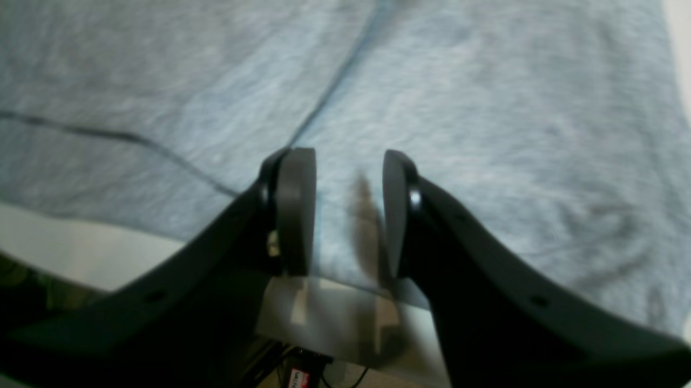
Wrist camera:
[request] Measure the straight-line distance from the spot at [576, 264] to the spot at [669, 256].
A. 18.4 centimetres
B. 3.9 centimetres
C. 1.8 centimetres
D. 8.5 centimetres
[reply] B. 3.9 centimetres
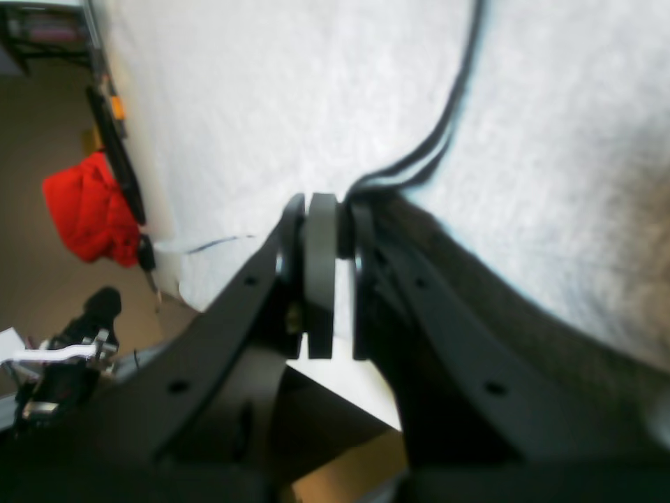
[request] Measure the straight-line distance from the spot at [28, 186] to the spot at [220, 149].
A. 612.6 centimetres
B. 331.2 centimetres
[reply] B. 331.2 centimetres
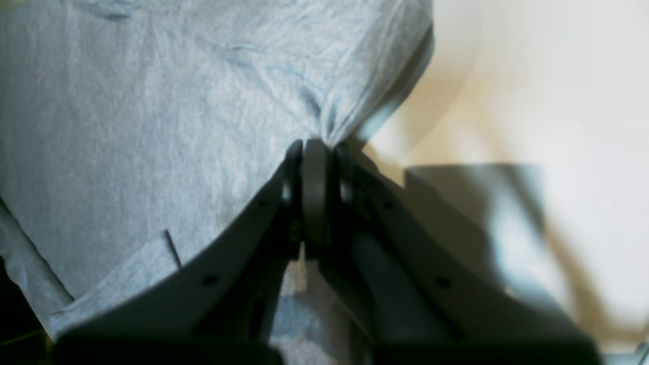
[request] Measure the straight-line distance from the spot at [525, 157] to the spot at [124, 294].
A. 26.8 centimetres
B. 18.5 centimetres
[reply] A. 26.8 centimetres
